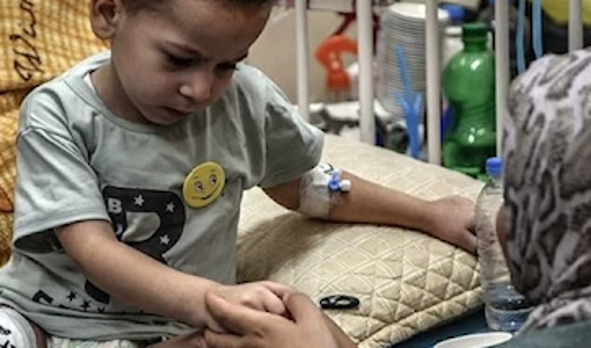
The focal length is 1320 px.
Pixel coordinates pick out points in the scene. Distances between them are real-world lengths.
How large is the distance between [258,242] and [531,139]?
2.90 ft

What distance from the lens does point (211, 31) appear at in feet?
4.41

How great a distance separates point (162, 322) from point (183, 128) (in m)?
0.22

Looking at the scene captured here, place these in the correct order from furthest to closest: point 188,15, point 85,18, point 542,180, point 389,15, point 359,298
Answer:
point 389,15
point 85,18
point 359,298
point 188,15
point 542,180

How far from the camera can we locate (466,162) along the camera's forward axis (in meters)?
2.21

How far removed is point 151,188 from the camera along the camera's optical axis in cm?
144

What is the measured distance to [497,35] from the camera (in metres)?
1.86

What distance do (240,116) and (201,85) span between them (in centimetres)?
17

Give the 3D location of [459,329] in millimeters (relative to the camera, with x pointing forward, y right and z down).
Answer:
(1671, 209, 197)

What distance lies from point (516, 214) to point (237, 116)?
2.13 feet

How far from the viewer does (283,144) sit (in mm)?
1585

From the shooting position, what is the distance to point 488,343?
4.83 ft

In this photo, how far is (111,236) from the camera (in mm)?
1388

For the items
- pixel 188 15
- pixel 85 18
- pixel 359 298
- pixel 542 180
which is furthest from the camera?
pixel 85 18

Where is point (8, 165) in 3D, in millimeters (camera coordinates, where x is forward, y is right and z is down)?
(1755, -378, -11)

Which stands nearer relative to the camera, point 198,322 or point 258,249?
point 198,322

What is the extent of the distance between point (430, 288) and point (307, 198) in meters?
0.20

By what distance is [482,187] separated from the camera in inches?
71.5

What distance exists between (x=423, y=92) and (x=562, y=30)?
0.27 meters

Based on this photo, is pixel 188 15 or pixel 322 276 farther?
pixel 322 276

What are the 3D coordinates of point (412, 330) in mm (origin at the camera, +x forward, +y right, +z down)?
(1600, 142, 191)

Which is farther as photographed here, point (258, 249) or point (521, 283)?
point (258, 249)

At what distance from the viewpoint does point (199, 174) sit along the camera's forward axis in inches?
57.5
